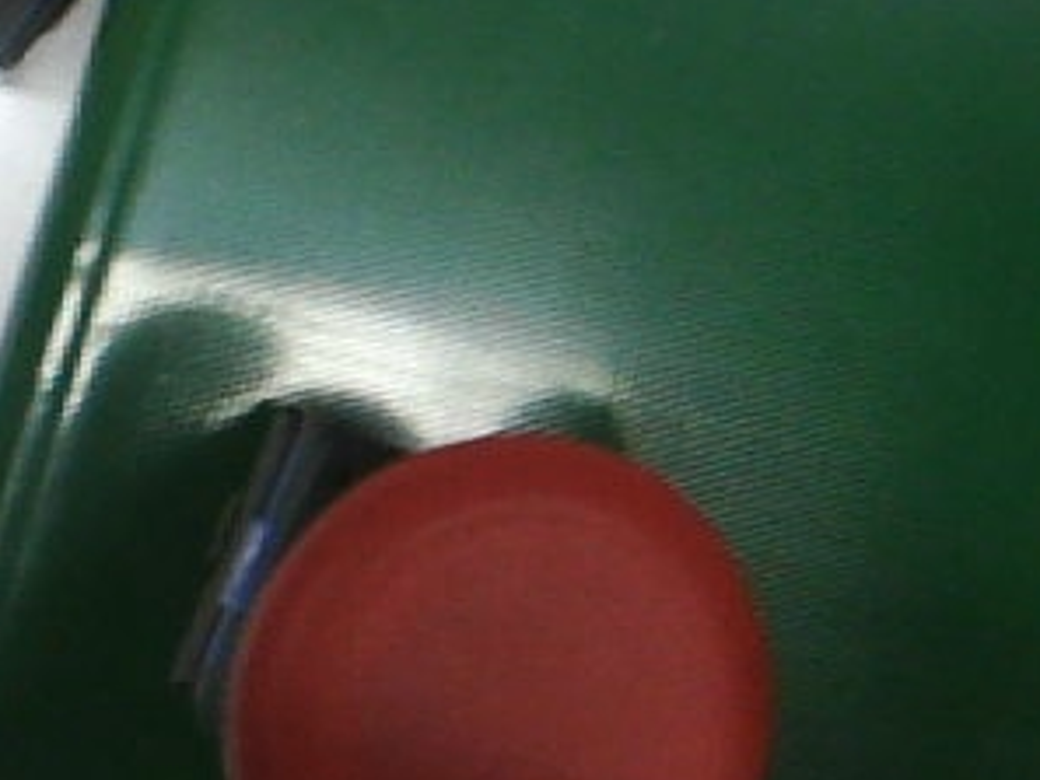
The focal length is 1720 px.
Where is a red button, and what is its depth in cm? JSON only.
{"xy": [502, 715], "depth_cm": 12.9}
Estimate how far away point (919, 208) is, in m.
0.209
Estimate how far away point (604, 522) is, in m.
0.133
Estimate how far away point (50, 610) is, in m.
0.185
